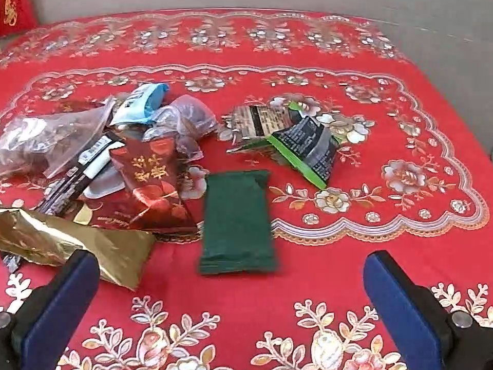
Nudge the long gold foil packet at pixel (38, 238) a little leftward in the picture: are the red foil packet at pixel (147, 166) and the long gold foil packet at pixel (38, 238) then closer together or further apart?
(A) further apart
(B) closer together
(A)

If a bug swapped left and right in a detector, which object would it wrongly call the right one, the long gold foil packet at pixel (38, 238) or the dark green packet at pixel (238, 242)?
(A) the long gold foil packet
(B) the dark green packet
(A)

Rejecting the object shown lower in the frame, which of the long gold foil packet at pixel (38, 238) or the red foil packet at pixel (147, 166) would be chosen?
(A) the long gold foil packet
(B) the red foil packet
(B)

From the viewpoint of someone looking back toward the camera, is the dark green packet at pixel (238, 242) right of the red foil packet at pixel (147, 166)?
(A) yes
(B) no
(B)

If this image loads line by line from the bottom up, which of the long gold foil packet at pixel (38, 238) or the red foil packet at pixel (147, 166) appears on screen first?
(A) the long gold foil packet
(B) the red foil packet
(A)

